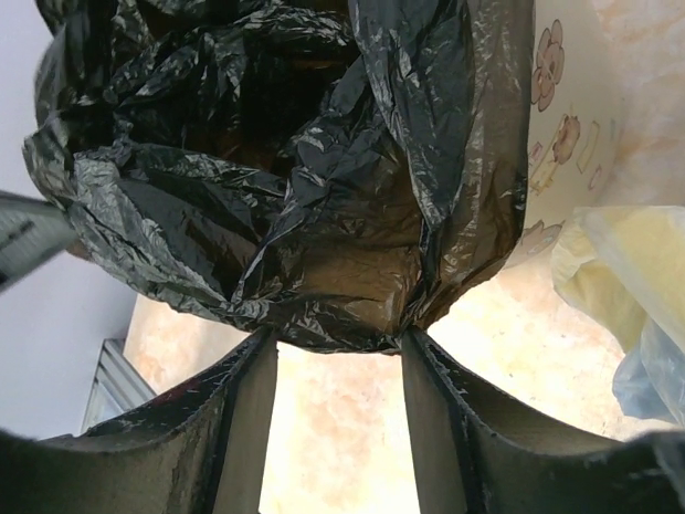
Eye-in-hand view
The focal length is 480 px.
What is the fingertip distance to the pale yellow bag near <678, 287> (inches)?
Answer:
Around 3.5 inches.
